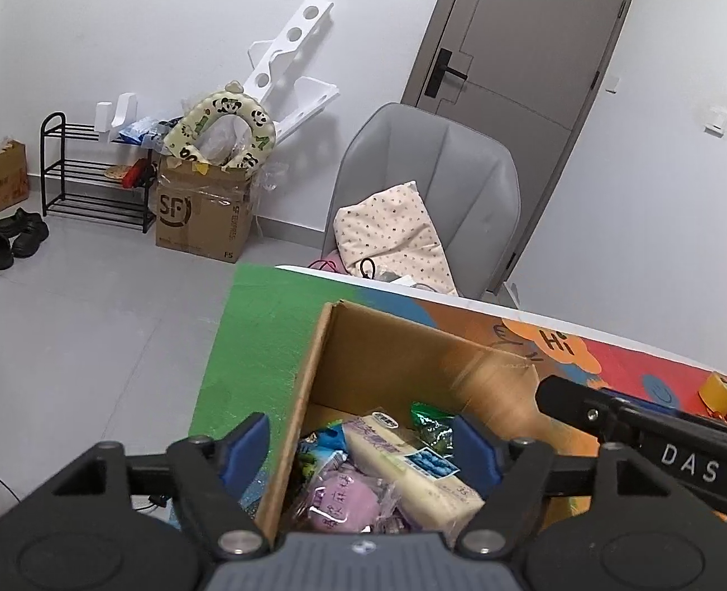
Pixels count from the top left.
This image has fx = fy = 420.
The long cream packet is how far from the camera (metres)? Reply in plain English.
Looks like 0.235 meters.

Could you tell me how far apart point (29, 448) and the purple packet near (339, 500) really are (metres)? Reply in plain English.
Around 1.123 meters, point to point.

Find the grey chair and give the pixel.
(421, 184)

